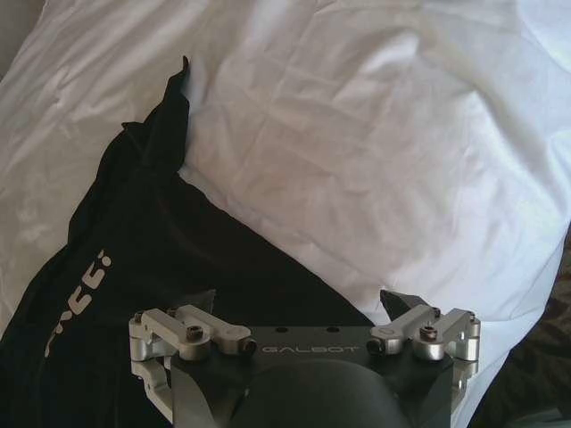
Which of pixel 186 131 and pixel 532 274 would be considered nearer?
pixel 532 274

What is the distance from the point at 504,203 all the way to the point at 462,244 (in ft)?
0.172

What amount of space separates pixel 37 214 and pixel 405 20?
29.52 inches

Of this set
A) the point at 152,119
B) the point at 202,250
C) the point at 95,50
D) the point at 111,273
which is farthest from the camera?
the point at 95,50

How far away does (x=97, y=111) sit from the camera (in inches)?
26.79

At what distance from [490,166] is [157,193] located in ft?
1.237

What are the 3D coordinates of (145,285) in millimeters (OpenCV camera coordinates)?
(-170, 87, 436)

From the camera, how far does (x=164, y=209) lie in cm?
44.4

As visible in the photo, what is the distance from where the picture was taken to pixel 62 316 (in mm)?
503

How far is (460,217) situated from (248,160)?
230 mm

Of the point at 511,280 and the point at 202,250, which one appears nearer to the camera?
the point at 511,280

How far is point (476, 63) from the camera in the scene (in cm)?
31.0

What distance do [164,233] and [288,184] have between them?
17.6 cm

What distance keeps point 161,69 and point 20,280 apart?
474 millimetres

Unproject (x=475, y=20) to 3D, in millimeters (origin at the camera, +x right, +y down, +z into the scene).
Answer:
(174, -178, 313)

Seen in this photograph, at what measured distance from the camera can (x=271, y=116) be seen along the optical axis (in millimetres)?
403

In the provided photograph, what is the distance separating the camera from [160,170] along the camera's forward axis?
460mm

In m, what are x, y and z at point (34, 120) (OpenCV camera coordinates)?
(-0.641, -0.249, 0.895)

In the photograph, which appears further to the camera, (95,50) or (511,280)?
(95,50)

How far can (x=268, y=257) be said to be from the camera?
357 millimetres

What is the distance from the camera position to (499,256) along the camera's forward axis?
0.313 m

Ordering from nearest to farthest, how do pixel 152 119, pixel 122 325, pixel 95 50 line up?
pixel 122 325 → pixel 152 119 → pixel 95 50

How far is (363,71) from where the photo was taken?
351mm
